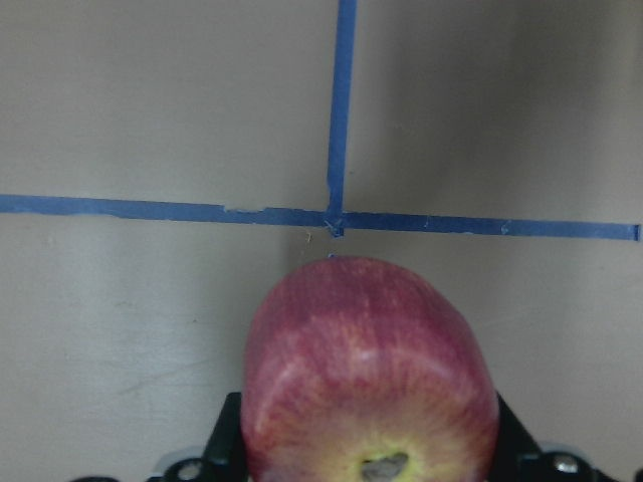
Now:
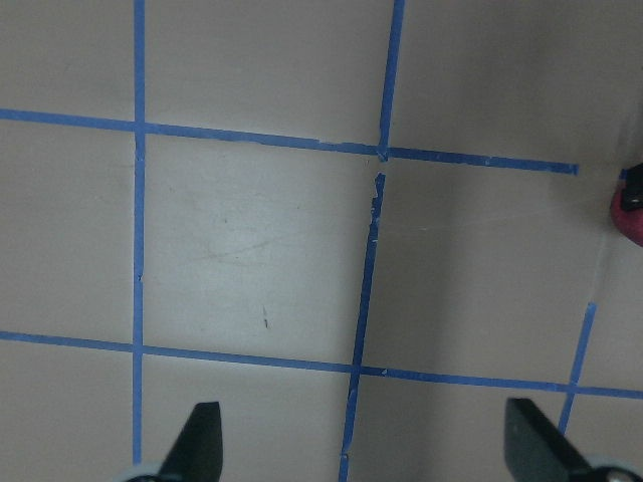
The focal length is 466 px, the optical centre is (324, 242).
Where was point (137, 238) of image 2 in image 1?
out of view
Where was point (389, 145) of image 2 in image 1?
[344, 209]
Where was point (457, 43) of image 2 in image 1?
[449, 38]
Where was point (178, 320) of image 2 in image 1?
out of view
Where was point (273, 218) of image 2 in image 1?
[153, 342]
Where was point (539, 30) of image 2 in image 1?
[575, 16]
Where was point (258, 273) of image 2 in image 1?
[134, 435]
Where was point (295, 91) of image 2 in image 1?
[176, 124]
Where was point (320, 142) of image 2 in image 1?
[227, 208]
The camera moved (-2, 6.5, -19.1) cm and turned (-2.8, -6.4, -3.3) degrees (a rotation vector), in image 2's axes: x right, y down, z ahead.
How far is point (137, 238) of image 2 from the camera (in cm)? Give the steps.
In image 1: out of view, so can't triangulate
Estimated depth ~ 48.4 cm
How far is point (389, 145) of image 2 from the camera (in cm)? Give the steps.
In image 1: (344, 209)
Lens distortion: small
With the camera's turn undone = (344, 209) rotated by (2.8, 6.4, 3.3) degrees = (399, 188)
Parallax in y = 188 - 145 = 43 px
Pixels from centre = 188 - 242 = -54 px
Depth = (focal length * move down - pixels from centre * move ahead) / parallax = (466 * 6.5 - (-54) * (-19.1)) / 43 = (3029 - 1031.4) / 43 = 1997.6 / 43 = 46.5 cm
